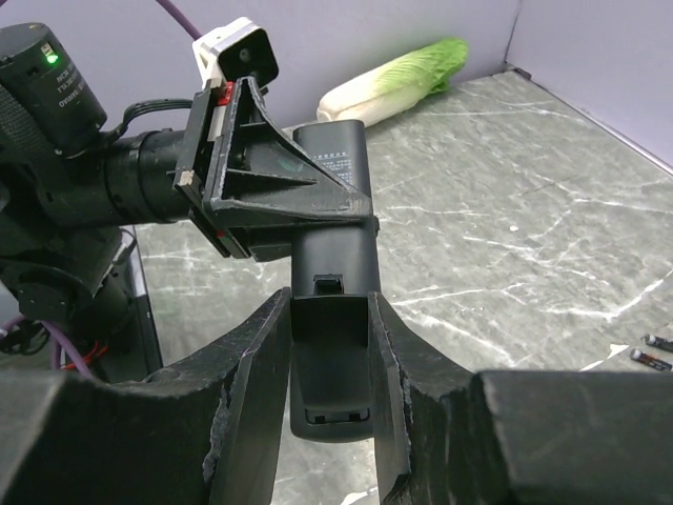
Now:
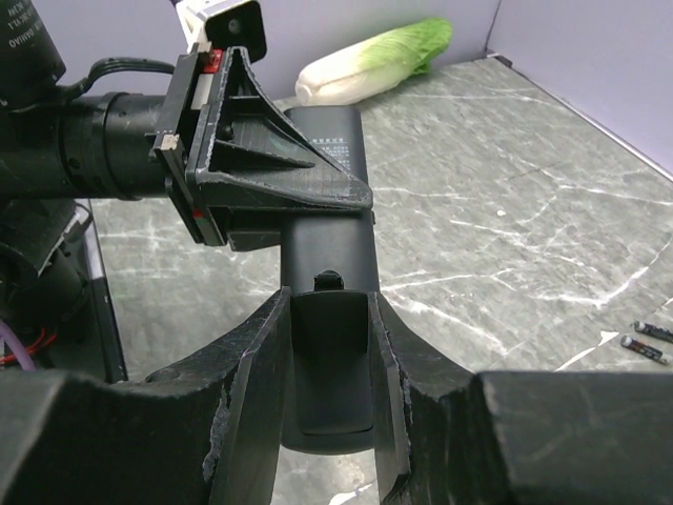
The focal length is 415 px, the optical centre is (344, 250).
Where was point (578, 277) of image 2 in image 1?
[590, 290]
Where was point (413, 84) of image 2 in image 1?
[431, 103]
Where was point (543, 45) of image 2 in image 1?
[560, 58]
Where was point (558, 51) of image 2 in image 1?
[576, 63]
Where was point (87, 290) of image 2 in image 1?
[132, 307]
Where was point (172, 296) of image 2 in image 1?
[205, 311]
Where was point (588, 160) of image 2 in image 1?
[605, 172]
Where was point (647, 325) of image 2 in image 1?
[657, 338]
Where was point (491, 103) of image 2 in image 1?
[508, 118]
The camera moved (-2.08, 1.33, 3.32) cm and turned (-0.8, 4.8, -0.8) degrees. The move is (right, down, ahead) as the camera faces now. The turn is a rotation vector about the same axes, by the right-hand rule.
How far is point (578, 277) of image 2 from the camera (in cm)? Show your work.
Match in image 1: (590, 290)
Lens distortion: small
With the camera's turn undone = (590, 290) rotated by (0.8, -4.8, 0.8) degrees = (544, 286)
Disparity in x = 544 − 578 = -34 px
Pixels from centre = 544 − 344 = 200 px
Depth = (focal length × move right − pixels from centre × move ahead) ÷ disparity = (415 × (-2.08) − 200 × 3.32) ÷ (-34) = (-863.2 − 664) ÷ (-34) = -1527.2 ÷ (-34) = 44.9 cm
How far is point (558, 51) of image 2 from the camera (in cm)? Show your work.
Match in image 1: (576, 63)
Lens distortion: small
With the camera's turn undone = (576, 63) rotated by (0.8, -4.8, 0.8) degrees = (536, 67)
Disparity in x = 536 − 558 = -22 px
Pixels from centre = 536 − 344 = 192 px
Depth = (focal length × move right − pixels from centre × move ahead) ÷ disparity = (415 × (-2.08) − 192 × 3.32) ÷ (-22) = (-863.2 − 637.44) ÷ (-22) = -1500.64 ÷ (-22) = 68.2 cm
